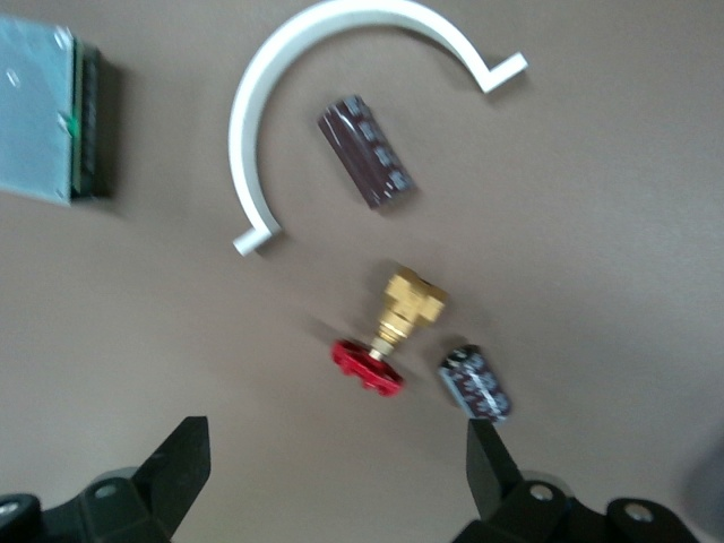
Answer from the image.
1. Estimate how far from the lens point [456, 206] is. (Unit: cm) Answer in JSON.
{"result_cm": 27.5}
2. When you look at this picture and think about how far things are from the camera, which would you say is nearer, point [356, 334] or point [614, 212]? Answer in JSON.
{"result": "point [614, 212]"}
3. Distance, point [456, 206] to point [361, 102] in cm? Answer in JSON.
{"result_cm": 8.5}
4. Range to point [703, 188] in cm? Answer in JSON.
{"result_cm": 25.4}
